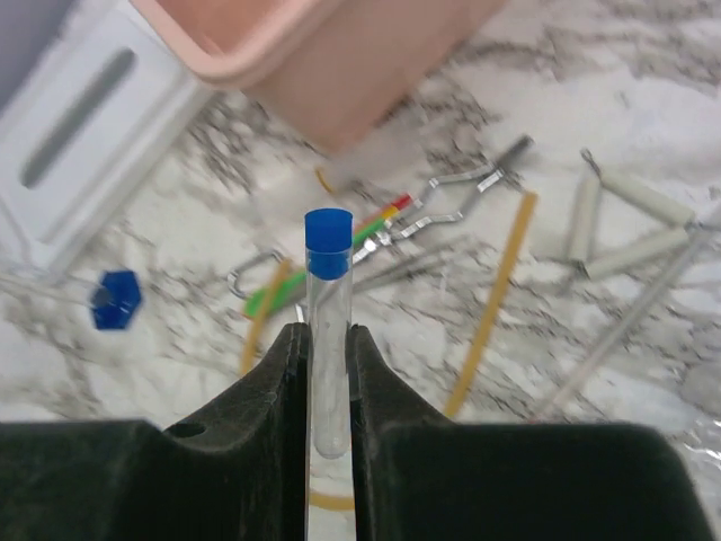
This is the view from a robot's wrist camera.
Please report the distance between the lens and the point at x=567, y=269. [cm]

Roughly 29.8 cm.

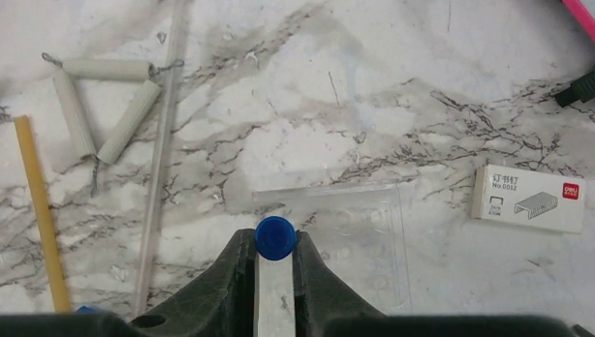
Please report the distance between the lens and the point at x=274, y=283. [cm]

Roughly 24.0 cm.

